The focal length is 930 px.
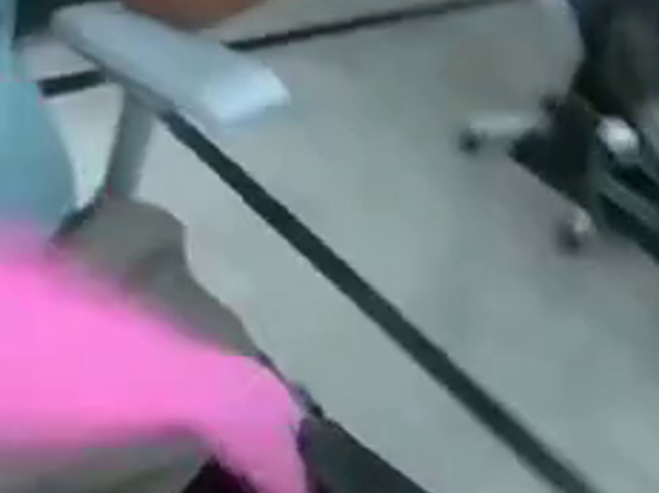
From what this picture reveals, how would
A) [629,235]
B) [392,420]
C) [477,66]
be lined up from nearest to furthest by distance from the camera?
[629,235]
[392,420]
[477,66]

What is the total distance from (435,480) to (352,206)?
2.500 ft

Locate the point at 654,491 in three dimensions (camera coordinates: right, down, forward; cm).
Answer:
(55.2, 42.3, 163.9)

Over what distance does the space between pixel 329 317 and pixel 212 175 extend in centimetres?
49.3

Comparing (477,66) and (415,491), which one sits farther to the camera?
(477,66)

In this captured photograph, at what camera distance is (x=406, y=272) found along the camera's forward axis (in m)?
1.969

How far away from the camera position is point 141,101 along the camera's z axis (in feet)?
2.752

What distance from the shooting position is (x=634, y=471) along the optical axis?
166.5 centimetres

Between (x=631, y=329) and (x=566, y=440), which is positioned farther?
(x=631, y=329)

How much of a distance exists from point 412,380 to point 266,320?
290 mm

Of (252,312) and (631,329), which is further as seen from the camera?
(631,329)

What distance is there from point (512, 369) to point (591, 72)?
4.030 feet

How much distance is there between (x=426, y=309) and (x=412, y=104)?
847 millimetres

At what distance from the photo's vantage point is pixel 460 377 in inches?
69.07

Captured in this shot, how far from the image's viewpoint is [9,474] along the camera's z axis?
59.7cm

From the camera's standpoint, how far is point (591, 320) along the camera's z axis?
199.1 cm

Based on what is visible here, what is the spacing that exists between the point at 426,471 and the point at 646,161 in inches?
38.68

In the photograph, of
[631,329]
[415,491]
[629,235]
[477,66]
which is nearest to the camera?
[415,491]

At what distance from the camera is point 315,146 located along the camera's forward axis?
7.494ft

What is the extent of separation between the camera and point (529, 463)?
1.619 metres

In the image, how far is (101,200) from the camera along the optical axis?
0.782m

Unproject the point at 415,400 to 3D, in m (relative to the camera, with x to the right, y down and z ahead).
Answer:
(0.148, 0.276, 1.672)

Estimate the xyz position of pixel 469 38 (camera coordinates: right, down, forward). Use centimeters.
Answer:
(41.9, -63.6, 299.7)
